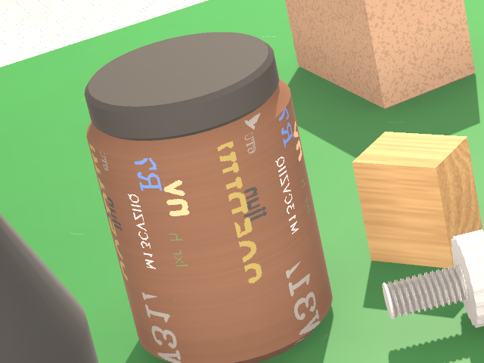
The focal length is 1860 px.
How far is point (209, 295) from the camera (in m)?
0.756
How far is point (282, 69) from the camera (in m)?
1.075
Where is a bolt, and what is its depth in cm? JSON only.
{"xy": [445, 283], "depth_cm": 75.7}
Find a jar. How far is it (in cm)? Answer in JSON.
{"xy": [208, 199], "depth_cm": 73.8}
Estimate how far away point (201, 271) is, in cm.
75.2
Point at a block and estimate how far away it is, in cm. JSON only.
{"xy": [417, 197], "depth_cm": 80.9}
